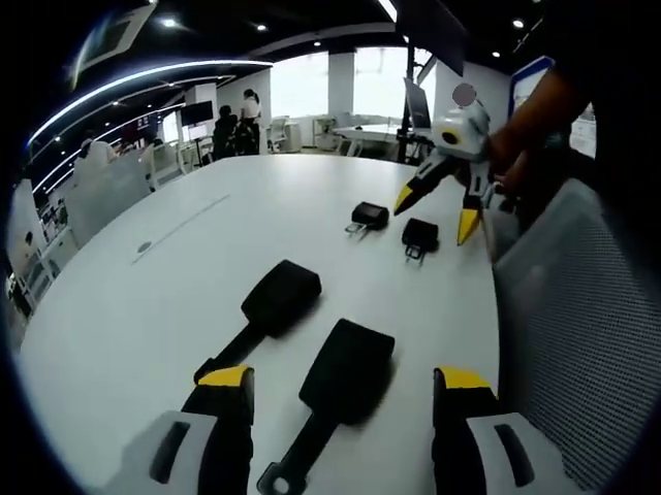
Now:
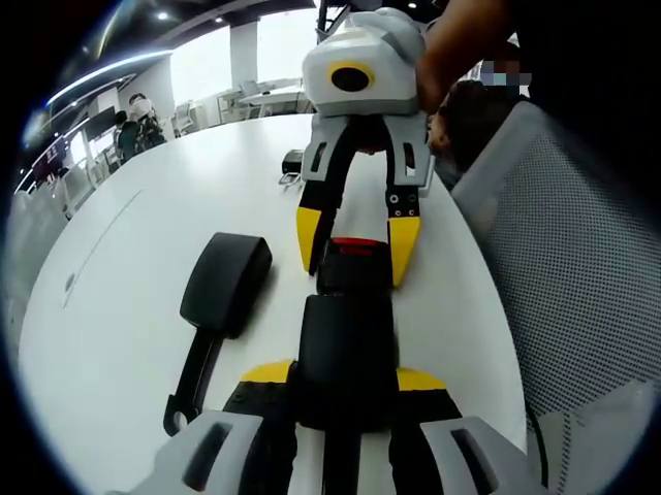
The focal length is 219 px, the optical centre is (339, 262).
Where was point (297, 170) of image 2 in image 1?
[364, 221]
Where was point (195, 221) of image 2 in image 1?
[270, 241]
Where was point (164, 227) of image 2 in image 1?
[243, 237]
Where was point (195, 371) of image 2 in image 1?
[235, 350]
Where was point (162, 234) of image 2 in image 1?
[240, 242]
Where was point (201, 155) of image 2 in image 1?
[288, 180]
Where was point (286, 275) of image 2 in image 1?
[329, 305]
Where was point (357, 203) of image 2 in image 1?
[407, 260]
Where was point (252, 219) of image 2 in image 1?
[317, 253]
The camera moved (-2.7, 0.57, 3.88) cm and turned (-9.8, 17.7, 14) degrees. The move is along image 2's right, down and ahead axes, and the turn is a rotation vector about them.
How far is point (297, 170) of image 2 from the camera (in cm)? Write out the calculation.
In image 1: (364, 221)
Lens distortion: too large to triangulate
Estimated depth ≈ 26.4 cm
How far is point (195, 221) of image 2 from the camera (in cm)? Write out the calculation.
In image 1: (270, 241)
Lens distortion: too large to triangulate
Estimated depth ≈ 21.1 cm
